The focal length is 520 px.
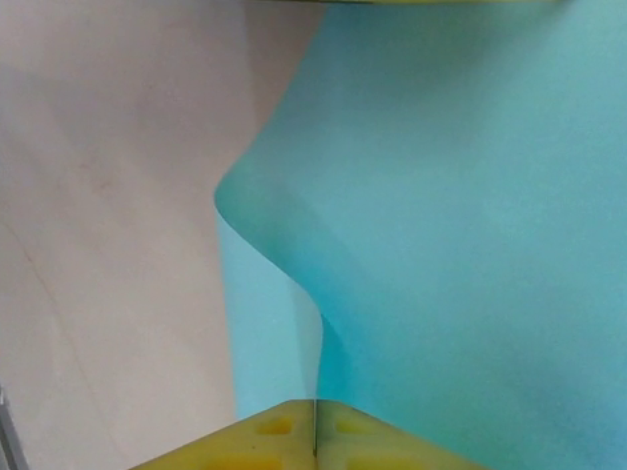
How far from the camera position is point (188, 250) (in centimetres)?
14.7

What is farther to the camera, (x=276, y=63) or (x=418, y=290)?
(x=276, y=63)

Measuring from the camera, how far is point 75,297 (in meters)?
0.18

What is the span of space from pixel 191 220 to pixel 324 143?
0.161 ft

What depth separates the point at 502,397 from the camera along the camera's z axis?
92 mm

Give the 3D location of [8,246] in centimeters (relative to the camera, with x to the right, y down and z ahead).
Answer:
(-13.1, 0.5, 22.1)

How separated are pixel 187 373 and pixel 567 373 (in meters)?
0.10

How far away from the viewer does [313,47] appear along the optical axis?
12.4 cm

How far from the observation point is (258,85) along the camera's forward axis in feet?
0.44

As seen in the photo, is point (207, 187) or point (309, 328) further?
point (207, 187)

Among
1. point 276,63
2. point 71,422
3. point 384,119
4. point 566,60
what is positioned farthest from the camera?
point 71,422

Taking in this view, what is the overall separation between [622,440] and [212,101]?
12.1 centimetres

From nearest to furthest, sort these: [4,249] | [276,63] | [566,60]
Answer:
[566,60]
[276,63]
[4,249]

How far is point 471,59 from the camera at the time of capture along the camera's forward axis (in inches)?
3.93

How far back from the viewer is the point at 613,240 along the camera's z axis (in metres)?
0.08

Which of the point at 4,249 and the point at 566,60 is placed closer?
the point at 566,60

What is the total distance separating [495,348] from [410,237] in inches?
1.04

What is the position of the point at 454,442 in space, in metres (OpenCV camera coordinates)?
(0.026, 0.039, 0.097)

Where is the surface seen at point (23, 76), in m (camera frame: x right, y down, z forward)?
(-0.125, -0.068, 0.222)

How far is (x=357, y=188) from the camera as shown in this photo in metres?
0.11

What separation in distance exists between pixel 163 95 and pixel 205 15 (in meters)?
0.03

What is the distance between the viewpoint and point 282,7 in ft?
0.43

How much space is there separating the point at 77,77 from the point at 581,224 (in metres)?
0.18
